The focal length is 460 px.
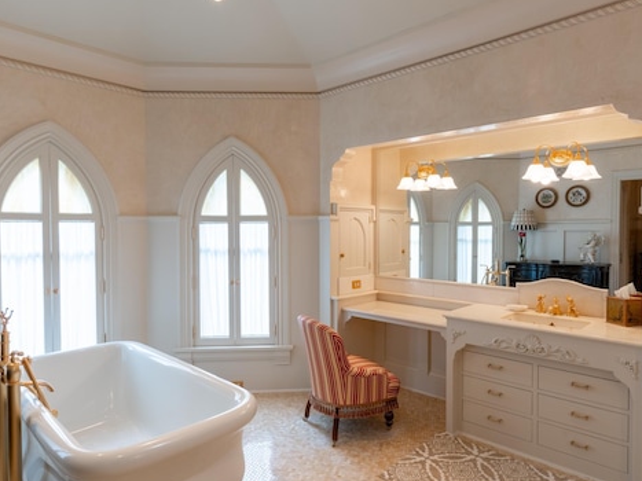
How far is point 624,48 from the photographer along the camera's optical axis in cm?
253

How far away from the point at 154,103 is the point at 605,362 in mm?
4231

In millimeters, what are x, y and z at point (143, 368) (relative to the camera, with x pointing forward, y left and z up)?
(3530, 1323, -965)

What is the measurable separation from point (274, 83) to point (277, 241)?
4.87 ft

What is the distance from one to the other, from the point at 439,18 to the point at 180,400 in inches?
126

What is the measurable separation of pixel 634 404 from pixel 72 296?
14.1 feet

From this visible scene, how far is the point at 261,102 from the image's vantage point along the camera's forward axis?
4.41 metres

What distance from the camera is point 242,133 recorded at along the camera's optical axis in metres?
4.43

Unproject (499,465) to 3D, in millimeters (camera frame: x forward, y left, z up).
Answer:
(3028, -1204, -1512)

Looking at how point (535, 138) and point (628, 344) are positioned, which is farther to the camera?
point (535, 138)

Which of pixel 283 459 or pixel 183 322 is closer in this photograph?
pixel 283 459

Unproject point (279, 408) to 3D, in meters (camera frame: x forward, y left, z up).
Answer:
(4.10, 0.36, -1.49)

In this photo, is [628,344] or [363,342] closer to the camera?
[628,344]

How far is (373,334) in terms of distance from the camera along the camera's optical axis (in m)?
4.76

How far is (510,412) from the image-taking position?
10.5 ft

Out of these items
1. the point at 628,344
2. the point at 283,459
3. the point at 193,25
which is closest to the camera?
the point at 628,344

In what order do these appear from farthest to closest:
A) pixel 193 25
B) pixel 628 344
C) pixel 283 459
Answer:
pixel 193 25
pixel 283 459
pixel 628 344

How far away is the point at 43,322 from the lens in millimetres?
3953

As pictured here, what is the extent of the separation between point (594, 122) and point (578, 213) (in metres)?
0.67

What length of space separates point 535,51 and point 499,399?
240 cm

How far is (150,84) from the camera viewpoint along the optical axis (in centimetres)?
439

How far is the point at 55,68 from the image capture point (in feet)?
12.8

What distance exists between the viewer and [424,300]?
14.2 feet
